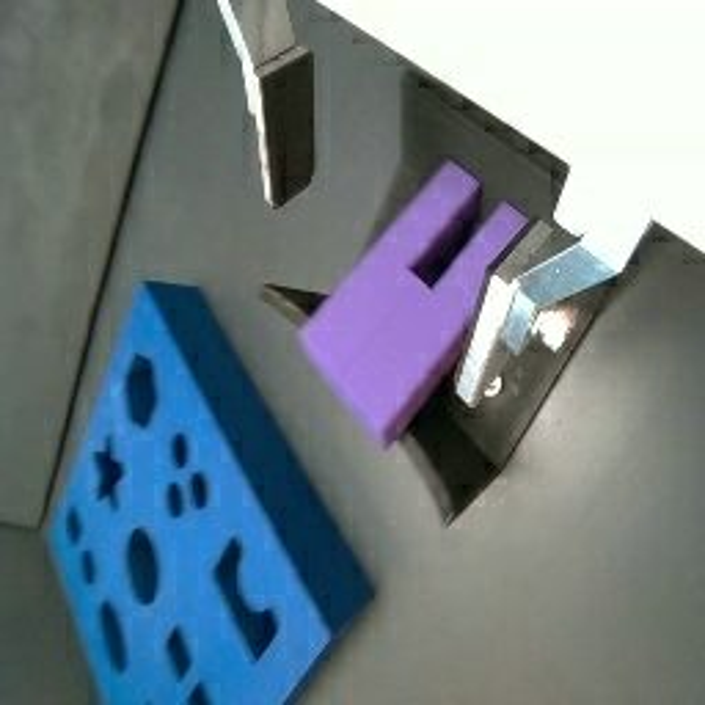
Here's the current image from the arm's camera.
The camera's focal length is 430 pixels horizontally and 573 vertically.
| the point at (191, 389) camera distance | 28.5 cm |
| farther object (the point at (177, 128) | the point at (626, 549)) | the point at (177, 128) |
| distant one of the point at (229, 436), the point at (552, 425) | the point at (229, 436) |
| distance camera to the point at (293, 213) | 30.0 cm |
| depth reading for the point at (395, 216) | 25.0 cm |
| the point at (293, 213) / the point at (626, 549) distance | 24.0 cm |
